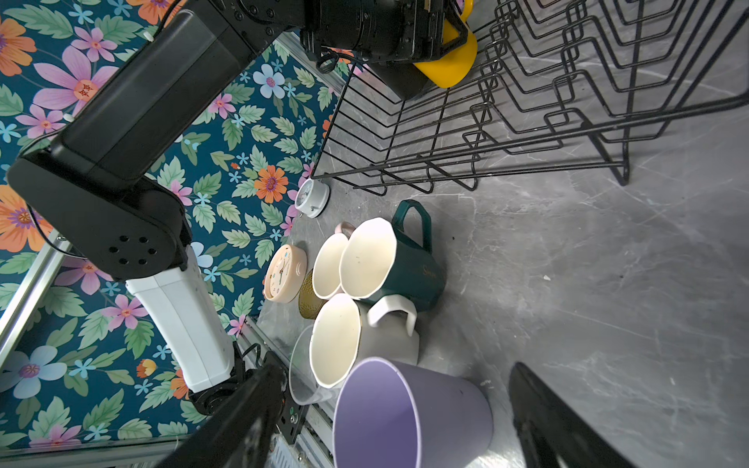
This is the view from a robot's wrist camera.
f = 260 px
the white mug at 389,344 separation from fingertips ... 188 millimeters
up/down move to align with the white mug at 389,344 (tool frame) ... down 137 millimeters
